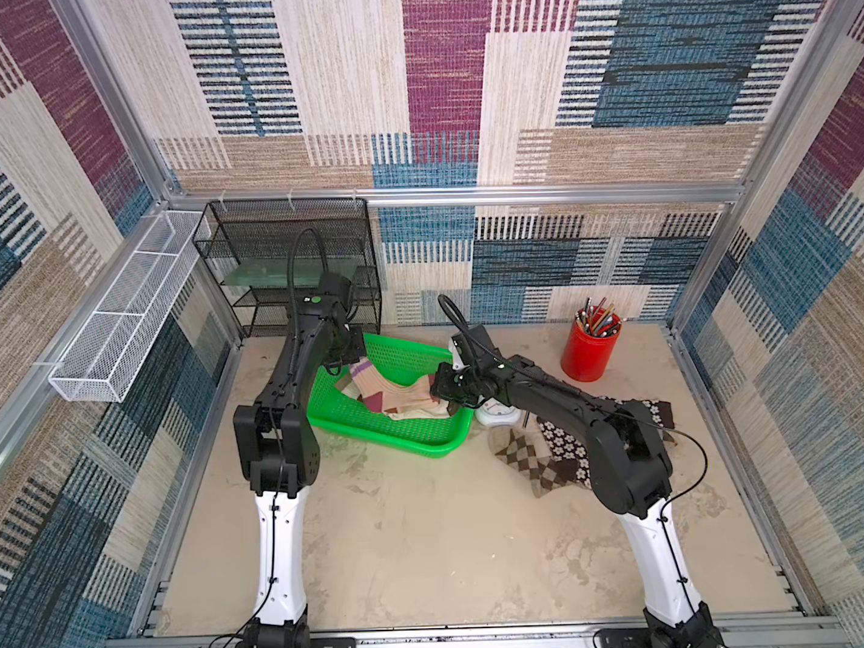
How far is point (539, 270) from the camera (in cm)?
114.4
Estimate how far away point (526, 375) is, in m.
0.709
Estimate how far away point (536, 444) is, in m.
1.006
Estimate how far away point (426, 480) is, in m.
0.957
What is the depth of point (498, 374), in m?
0.744
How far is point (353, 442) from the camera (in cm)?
101.1
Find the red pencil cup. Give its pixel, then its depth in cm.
(588, 344), 101.0 cm
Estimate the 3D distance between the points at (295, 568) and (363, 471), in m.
0.322
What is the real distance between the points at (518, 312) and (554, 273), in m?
0.146
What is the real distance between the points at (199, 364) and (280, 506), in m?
0.614
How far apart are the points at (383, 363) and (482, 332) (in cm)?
36.1
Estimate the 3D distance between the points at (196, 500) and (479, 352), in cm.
65.0
